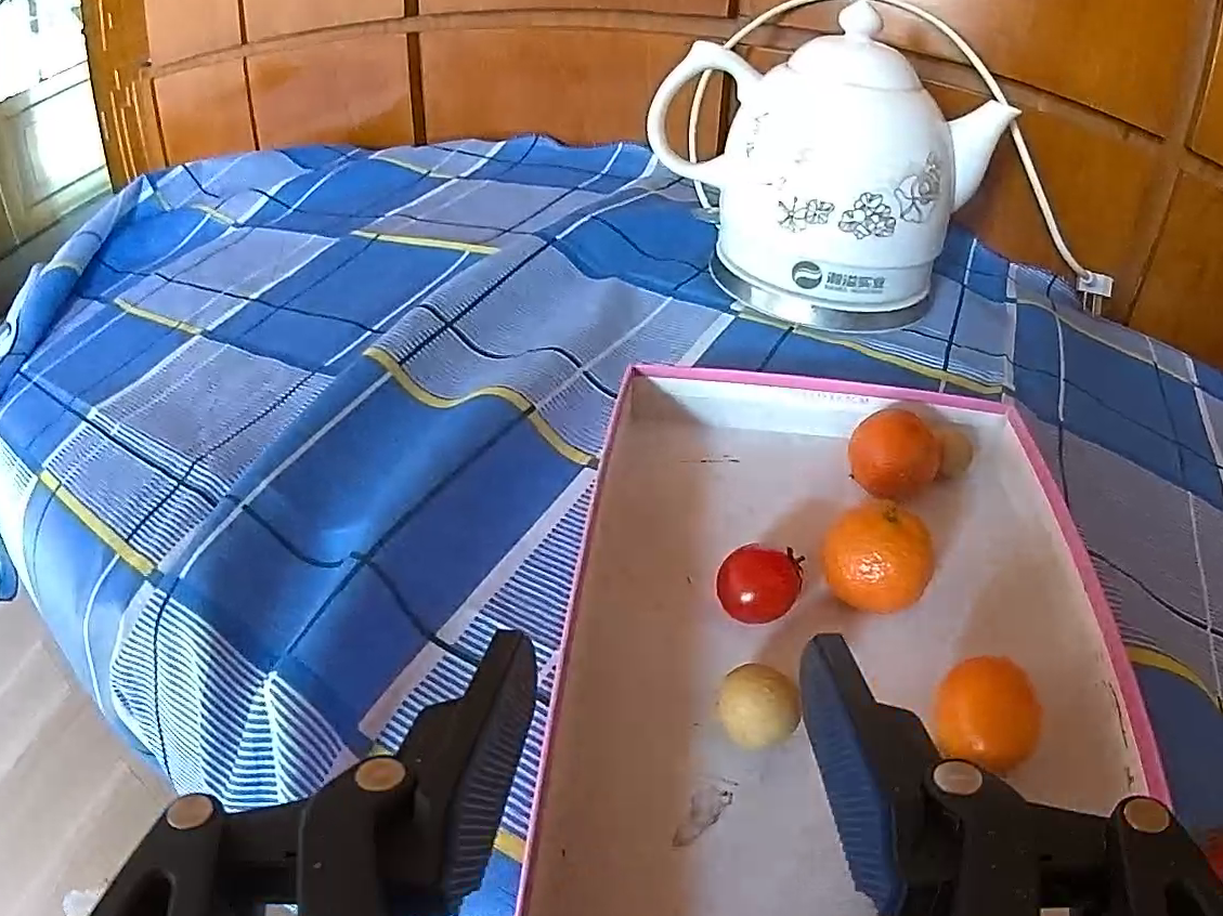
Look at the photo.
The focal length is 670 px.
1. I'm about to grab the tomato at (757, 585). How wide is it?
1.1 in
2. Who's farther from the camera here, the white ceramic kettle or the tomato at (757, 585)?
The white ceramic kettle
3. I need the actual distance from the tomato at (757, 585) to the white ceramic kettle at (842, 174), not the on-screen one.
9.5 in
